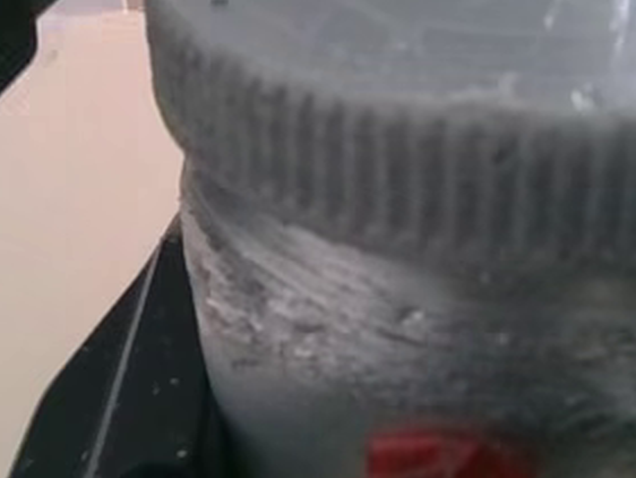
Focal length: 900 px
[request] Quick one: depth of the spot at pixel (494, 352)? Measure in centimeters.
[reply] The depth is 5.4 cm.
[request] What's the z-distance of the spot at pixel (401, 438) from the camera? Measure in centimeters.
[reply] Its depth is about 5.7 cm.
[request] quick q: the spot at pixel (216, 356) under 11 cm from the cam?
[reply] Yes
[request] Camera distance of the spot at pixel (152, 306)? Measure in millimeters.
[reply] 73 mm or so.
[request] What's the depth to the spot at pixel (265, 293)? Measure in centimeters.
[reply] The depth is 5.7 cm.
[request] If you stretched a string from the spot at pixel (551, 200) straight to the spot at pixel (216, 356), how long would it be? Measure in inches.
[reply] Close to 1.0 in.
